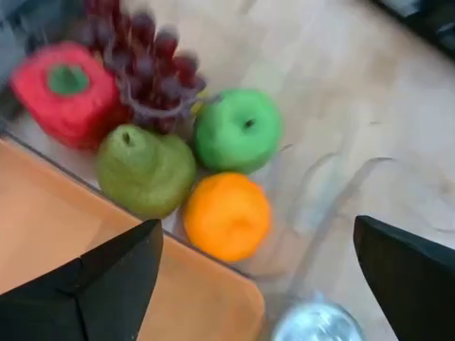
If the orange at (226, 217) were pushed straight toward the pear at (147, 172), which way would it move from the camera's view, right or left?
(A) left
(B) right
A

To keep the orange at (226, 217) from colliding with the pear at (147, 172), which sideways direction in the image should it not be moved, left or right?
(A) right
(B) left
B

